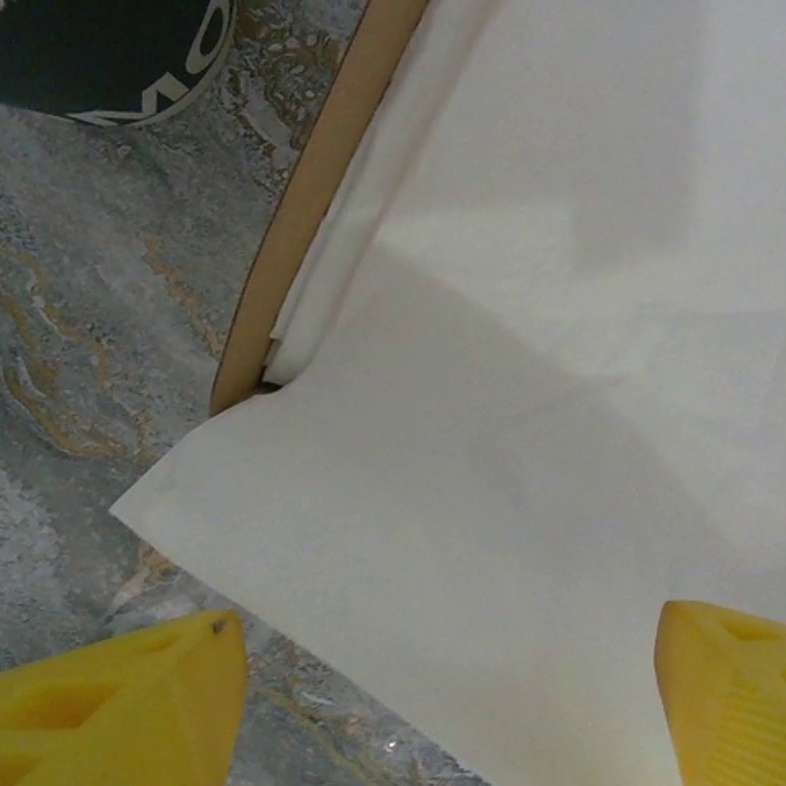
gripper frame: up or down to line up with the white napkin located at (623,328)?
up
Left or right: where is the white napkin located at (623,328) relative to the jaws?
right
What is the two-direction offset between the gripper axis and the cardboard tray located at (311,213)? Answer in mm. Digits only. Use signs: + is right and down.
(-28, -49)
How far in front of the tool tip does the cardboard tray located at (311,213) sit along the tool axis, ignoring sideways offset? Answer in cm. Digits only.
6.5
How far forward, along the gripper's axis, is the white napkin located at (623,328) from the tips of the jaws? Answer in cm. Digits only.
7.4
